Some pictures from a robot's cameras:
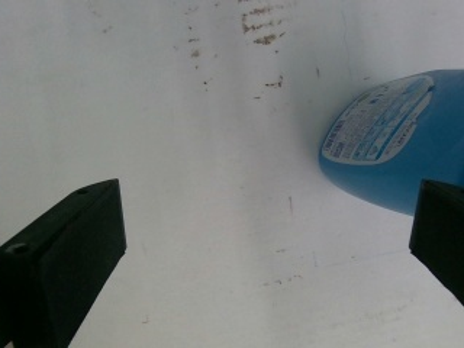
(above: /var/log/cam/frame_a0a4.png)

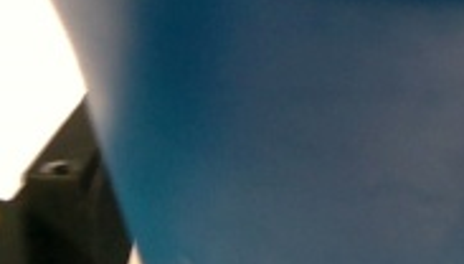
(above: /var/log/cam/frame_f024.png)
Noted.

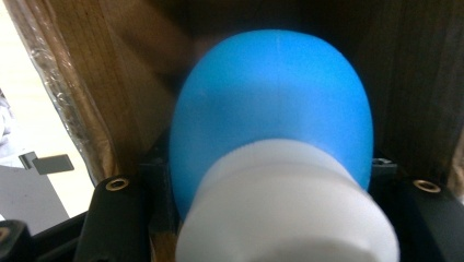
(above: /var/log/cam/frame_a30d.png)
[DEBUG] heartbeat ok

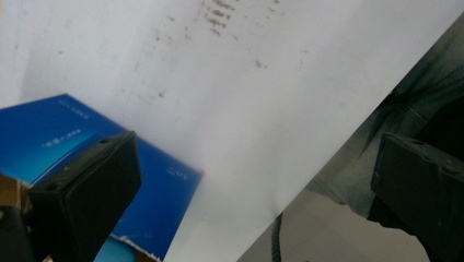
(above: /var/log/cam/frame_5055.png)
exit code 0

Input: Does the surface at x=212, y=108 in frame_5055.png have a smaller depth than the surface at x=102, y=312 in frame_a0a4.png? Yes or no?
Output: no
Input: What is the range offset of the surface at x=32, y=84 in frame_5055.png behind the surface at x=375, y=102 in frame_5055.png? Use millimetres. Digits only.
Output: 54
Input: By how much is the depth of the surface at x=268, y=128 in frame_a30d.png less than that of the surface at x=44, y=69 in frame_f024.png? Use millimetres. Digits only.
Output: 149
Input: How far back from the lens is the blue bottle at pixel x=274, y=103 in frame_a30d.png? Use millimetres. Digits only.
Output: 76
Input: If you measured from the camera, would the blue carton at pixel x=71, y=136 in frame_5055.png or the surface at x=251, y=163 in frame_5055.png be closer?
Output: blue carton at pixel x=71, y=136 in frame_5055.png
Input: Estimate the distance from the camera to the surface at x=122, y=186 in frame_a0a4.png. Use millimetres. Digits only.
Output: 252
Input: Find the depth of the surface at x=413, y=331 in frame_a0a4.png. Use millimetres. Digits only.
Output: 279
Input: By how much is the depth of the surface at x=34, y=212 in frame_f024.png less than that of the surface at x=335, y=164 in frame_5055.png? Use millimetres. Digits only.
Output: 382
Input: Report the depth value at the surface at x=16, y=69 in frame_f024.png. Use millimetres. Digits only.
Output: 225
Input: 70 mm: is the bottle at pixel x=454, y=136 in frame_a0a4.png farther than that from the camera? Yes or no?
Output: yes
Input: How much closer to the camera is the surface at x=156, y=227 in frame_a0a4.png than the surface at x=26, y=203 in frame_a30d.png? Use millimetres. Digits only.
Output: 852
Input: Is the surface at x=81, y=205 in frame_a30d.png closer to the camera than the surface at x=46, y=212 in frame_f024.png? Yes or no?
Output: no
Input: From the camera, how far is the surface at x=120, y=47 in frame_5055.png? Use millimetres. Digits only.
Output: 323
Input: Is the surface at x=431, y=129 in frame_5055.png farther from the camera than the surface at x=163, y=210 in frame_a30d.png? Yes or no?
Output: yes
